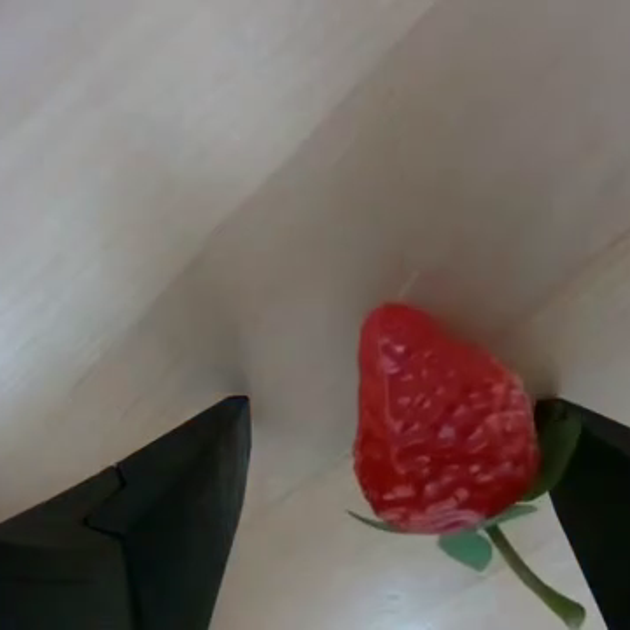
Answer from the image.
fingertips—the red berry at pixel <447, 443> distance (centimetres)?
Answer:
2.6
